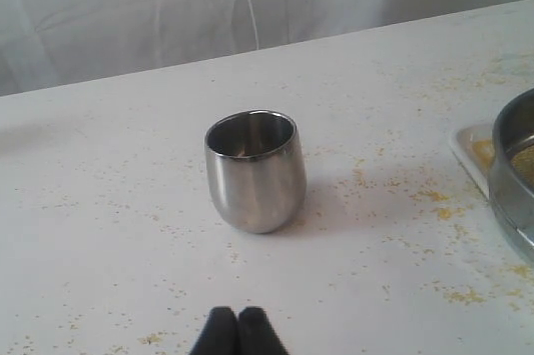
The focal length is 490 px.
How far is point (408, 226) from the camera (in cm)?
35.8
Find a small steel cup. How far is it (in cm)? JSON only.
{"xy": [252, 146], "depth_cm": 39.1}
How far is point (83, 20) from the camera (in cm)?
72.6
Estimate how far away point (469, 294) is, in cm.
30.2
